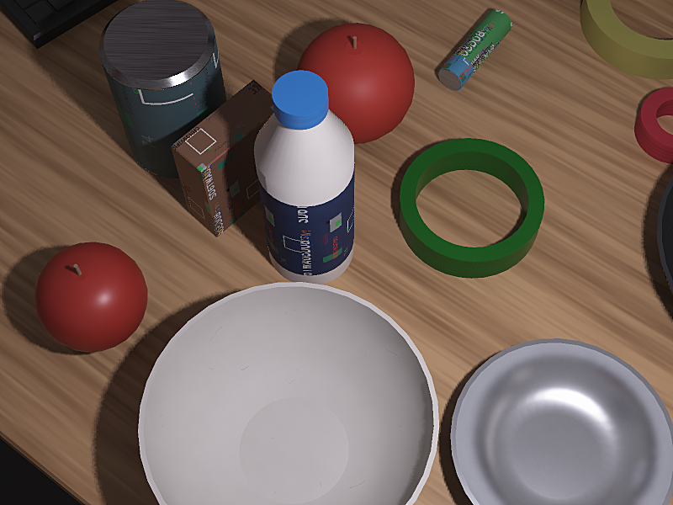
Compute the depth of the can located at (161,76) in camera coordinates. 625 millimetres
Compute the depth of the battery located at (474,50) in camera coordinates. 746 millimetres
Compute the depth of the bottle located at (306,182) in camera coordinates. 569 millimetres
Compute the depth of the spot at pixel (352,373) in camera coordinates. 632 millimetres
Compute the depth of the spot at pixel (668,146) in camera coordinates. 705 millimetres
